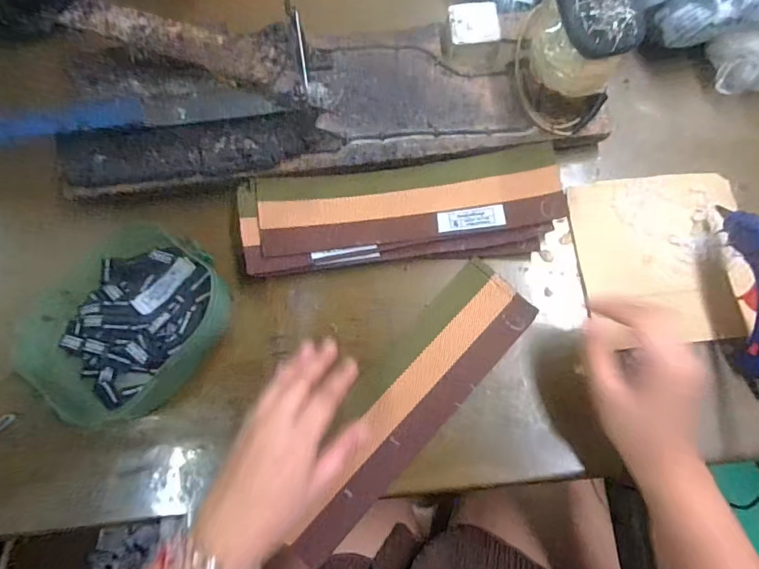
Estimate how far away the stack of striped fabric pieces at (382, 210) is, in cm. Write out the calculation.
Endpoints: (240, 234), (564, 193)
Physical size ≈ 29.7 cm
Size in the image = √((564 - 240)² + (234 - 193)²) = 327 px
Focal length ≈ 440 px
Depth = focal length · physical size / size in the image = 440 · 29.7 / 327 = 40.0 cm
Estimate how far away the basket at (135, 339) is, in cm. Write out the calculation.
Endpoints: (49, 406), (207, 254)
Physical size ≈ 19.0 cm
Size in the image = √((207 - 49)² + (406 - 254)²) = 219 px
Depth = focal length · physical size / size in the image = 440 · 19.0 / 219 = 38.2 cm
